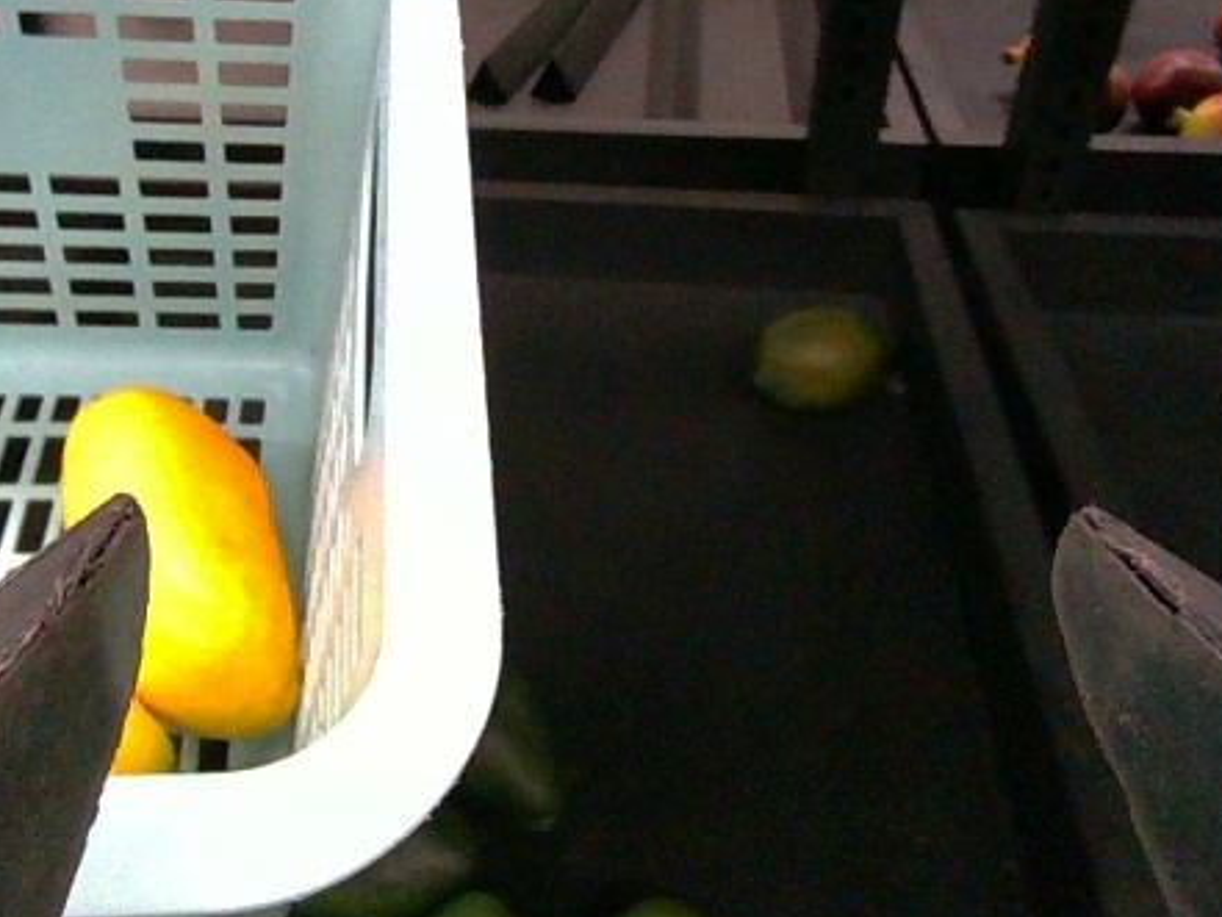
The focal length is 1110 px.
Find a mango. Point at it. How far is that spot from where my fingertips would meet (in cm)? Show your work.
Where the fingertips would meet: pixel (597, 543), depth: about 10.0 cm
Mango: pixel (184, 563), depth: about 29.7 cm
Ahead = object depth - fingertip depth = 29.7 - 10.0 = 19.7 cm
Right of the fingertips: about -9.6 cm
Down from the fingertips: about 5.0 cm
Total distance = sqrt(ahead^2 + right^2 + down^2) = sqrt(19.7^2 + (-9.6)^2 + 5.0^2) = 22.5 cm
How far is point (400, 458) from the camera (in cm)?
17.6
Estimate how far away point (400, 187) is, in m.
0.228
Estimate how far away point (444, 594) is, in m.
0.158
